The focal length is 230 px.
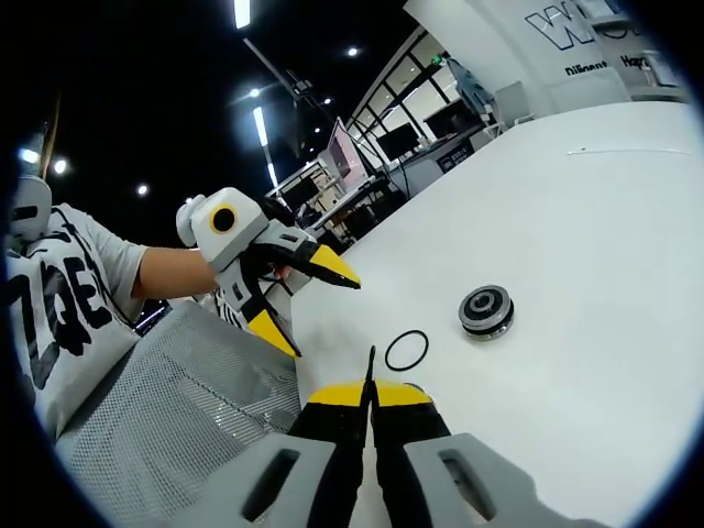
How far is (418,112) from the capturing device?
3148 millimetres

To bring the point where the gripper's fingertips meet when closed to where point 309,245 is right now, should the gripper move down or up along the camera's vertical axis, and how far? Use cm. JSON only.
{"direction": "up", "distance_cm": 8.4}

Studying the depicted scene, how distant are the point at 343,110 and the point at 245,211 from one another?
4.780 meters

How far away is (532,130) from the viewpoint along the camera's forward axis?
1.718ft

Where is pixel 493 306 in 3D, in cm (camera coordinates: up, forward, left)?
(-2.5, 14.4, -9.2)

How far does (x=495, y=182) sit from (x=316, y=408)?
0.466m

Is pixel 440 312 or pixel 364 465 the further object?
pixel 440 312

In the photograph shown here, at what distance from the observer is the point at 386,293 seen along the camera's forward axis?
30.4 cm

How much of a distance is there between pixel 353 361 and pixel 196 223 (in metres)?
0.208

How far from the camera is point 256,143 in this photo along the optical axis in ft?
10.577

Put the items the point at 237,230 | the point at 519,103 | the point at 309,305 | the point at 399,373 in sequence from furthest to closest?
the point at 519,103 → the point at 309,305 → the point at 237,230 → the point at 399,373

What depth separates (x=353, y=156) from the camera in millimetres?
722

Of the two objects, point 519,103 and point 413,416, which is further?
point 519,103

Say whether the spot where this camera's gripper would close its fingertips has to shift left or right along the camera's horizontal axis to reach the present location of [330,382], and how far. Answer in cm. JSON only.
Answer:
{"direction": "left", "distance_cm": 3.5}

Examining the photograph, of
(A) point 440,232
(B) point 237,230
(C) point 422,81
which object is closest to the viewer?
(B) point 237,230

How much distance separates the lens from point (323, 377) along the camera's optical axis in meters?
0.230

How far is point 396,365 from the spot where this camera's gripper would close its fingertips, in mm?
68

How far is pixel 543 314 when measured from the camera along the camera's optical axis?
0.411 ft

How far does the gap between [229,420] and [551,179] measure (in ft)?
1.644

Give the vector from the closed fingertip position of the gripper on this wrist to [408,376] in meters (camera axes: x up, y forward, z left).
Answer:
(-0.021, 0.041, -0.033)

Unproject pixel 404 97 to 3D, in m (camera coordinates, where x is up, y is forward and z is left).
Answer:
(2.926, 3.094, -0.724)

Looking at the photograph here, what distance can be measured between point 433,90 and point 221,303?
12.442ft

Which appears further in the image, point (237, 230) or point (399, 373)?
point (237, 230)

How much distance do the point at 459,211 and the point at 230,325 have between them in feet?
1.358

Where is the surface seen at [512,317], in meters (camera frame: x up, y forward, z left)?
(-0.033, 0.140, -0.108)

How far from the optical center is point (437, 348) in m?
0.173

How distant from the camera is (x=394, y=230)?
52.1cm
